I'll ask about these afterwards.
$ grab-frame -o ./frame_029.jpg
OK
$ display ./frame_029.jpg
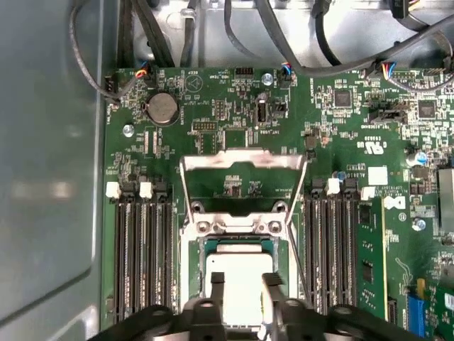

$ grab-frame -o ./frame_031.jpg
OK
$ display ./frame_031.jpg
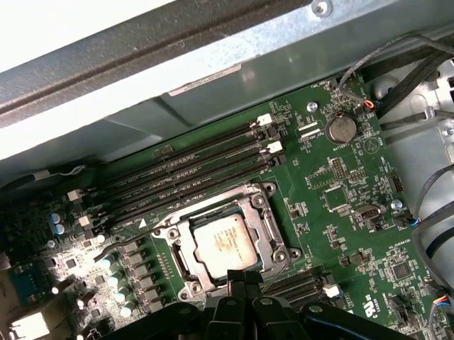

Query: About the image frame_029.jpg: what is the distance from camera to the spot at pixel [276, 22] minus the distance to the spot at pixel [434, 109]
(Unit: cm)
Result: -5.2 cm.
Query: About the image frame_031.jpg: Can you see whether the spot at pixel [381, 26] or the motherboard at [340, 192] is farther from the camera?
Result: The motherboard at [340, 192].
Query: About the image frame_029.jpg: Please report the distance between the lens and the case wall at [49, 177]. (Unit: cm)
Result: 13.6 cm.
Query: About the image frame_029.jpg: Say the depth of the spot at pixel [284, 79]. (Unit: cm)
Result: 18.2 cm.
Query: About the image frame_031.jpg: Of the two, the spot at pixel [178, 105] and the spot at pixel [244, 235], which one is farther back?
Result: The spot at pixel [244, 235].
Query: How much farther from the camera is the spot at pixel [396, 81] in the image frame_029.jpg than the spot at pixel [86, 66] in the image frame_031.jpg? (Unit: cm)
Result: 11.0 cm.
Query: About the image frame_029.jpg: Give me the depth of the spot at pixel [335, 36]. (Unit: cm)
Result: 20.9 cm.
